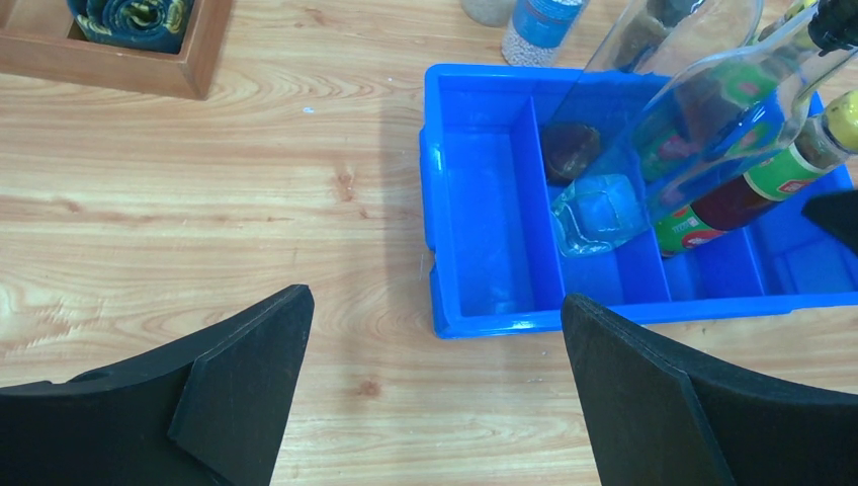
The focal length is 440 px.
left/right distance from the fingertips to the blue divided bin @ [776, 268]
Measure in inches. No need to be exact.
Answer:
right: 12 in
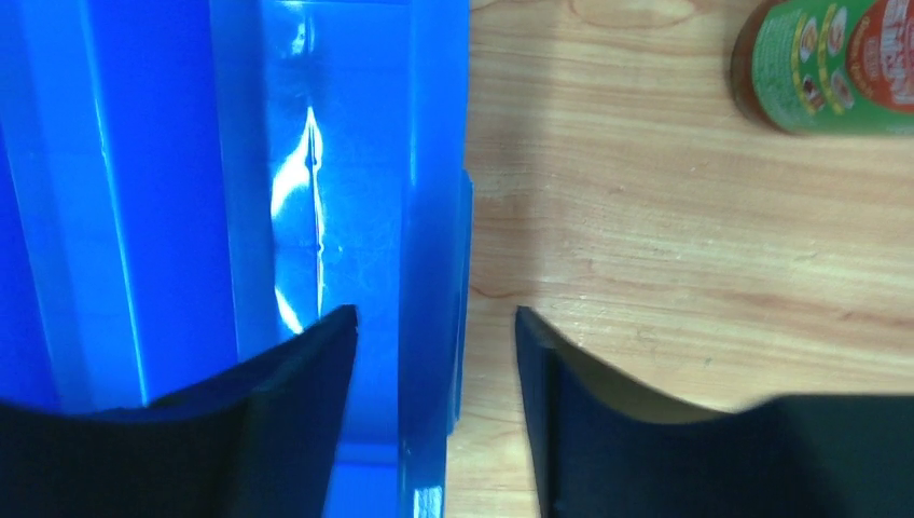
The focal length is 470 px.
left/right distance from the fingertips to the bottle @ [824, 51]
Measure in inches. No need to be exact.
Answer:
right: 4 in
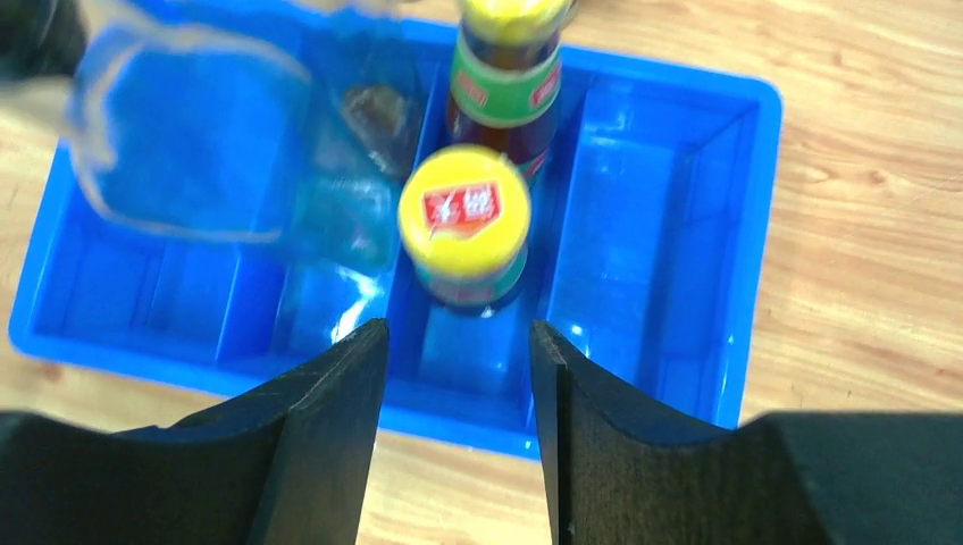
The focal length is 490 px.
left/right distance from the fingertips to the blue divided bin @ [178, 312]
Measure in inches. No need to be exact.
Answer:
left: 7 in
